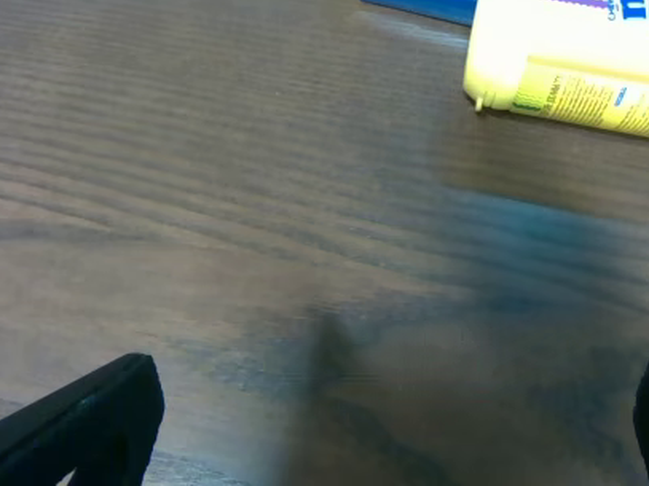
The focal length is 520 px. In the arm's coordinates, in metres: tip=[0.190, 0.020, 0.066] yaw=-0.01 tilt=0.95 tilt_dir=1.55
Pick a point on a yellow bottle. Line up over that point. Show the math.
Yellow bottle: at (608, 48)
Spot straight below the gripper: (387, 423)
Offset right in the picture ≈ 0.073 m
Offset up in the picture ≈ 0.113 m
Picture right, in the arm's axes = (cos(yaw), sin(yaw)) = (cos(-0.01), sin(-0.01)) = (1.000, -0.010)
Picture up, in the arm's axes = (-sin(yaw), cos(yaw)) = (0.010, 1.000)
Move = offset right × picture right + offset up × picture up = 0.073 × (1.000, -0.010) + 0.113 × (0.010, 1.000) = (0.074, 0.112) m
Goal = tip + move = (0.190, 0.020) + (0.074, 0.112) = (0.264, 0.132) m
Length of the move = √(0.074² + 0.112²) = 0.134 m
Lined up before the move (within 0.02 m)? 0.134 ≥ 0.02, so no
